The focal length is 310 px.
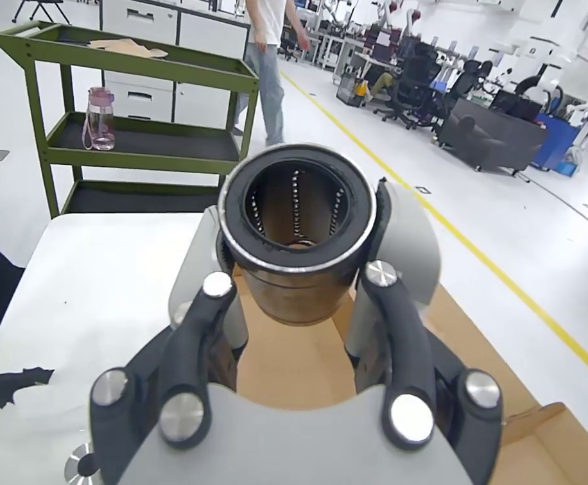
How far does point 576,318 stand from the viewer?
152.3cm

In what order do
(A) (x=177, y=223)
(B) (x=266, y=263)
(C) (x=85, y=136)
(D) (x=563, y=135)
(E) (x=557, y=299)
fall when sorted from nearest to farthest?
(B) (x=266, y=263) < (A) (x=177, y=223) < (C) (x=85, y=136) < (E) (x=557, y=299) < (D) (x=563, y=135)

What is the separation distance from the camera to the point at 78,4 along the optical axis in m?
4.055

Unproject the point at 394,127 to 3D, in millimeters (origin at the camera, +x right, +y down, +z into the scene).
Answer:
(1240, -1438, 3654)

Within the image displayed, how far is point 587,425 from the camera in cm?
106.1

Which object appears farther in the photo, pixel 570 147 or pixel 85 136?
pixel 570 147

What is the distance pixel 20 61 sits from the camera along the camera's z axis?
30.60 inches

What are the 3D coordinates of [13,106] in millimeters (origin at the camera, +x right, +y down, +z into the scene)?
(-1922, -919, 2002)

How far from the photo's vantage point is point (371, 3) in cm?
493.1

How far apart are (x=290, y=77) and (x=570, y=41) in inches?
162.09

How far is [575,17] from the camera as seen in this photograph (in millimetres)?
3494

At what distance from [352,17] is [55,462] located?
6.315m

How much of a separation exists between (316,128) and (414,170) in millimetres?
1018

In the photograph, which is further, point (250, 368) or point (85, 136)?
point (85, 136)

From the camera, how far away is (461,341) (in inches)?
20.21

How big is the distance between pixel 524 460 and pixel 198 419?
0.467m

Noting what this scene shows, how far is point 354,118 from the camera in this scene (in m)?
3.511
